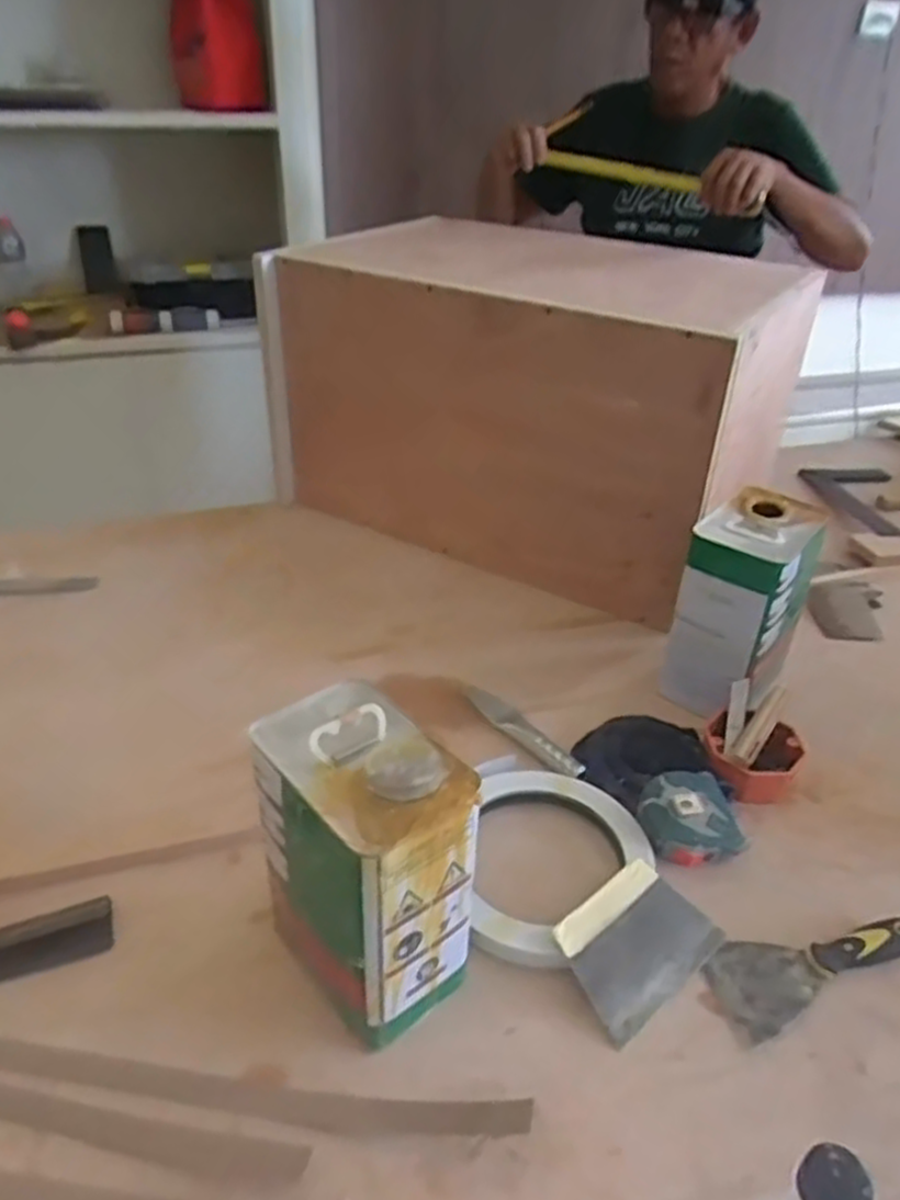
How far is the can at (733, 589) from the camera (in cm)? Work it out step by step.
Endpoints: (772, 491), (703, 718)
Physical size ≈ 27.7 cm
Apparent size = √((772 - 703)² + (718 - 491)²) = 237 px
Focal length ≈ 810 px
Distance = focal length · physical size / apparent size = 810 · 27.7 / 237 = 94.7 cm
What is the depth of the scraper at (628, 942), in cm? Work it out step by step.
Endpoints: (602, 1026), (711, 919)
Physical size ≈ 13.4 cm
Apparent size = √((711 - 602)² + (1026 - 919)²) = 153 px
Distance = focal length · physical size / apparent size = 810 · 13.4 / 153 = 70.9 cm
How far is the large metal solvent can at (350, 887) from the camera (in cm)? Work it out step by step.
Endpoints: (343, 682), (395, 1039)
Physical size ≈ 28.3 cm
Apparent size = √((395 - 343)² + (1039 - 682)²) = 361 px
Distance = focal length · physical size / apparent size = 810 · 28.3 / 361 = 63.5 cm
